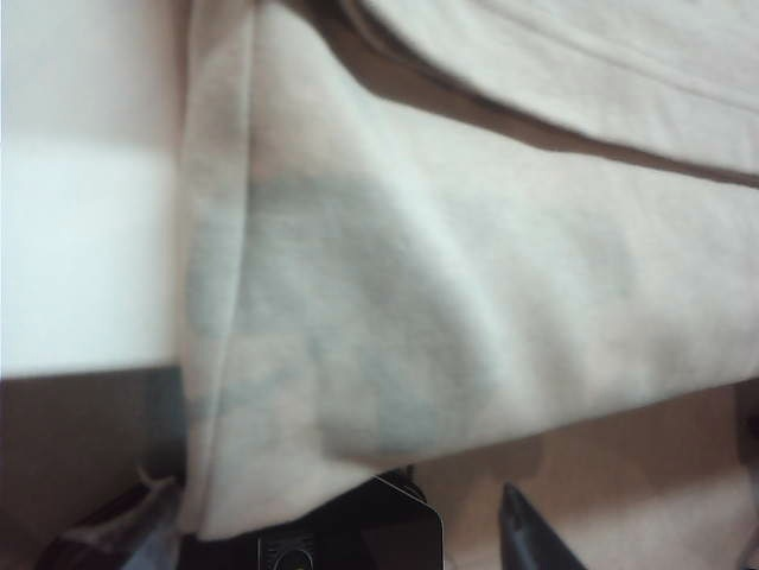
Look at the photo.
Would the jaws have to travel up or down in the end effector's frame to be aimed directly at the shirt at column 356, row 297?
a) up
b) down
a
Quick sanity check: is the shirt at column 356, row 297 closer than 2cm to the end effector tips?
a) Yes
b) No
b
